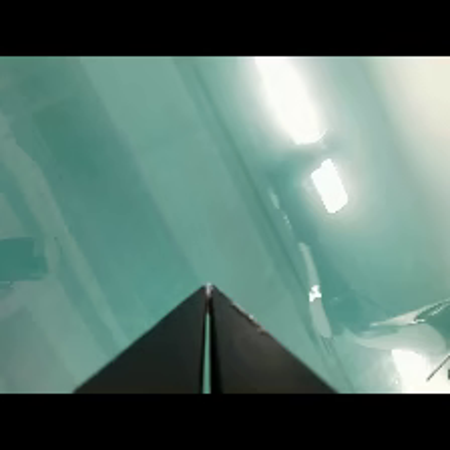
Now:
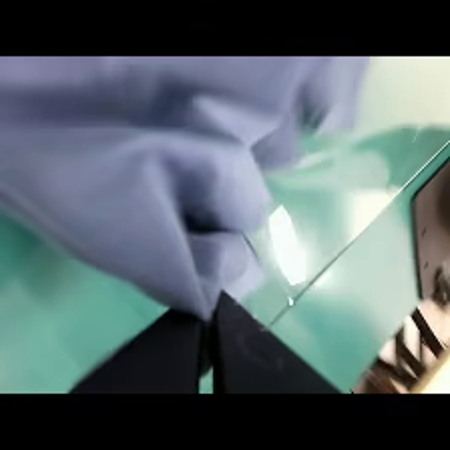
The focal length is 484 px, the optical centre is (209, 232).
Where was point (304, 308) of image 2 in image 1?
out of view
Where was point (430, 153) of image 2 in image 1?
out of view
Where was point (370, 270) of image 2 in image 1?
out of view
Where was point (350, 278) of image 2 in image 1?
out of view
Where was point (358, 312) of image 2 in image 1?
out of view
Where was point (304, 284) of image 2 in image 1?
out of view
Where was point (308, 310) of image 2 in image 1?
out of view
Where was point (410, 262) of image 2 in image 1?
out of view
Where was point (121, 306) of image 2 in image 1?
out of view
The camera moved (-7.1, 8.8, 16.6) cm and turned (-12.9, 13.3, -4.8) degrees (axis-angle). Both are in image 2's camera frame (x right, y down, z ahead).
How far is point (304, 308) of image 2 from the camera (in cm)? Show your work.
In image 1: out of view, so can't triangulate
Estimated depth ≈ 46.2 cm
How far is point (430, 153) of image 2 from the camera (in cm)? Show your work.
In image 1: out of view, so can't triangulate
Estimated depth ≈ 55.7 cm
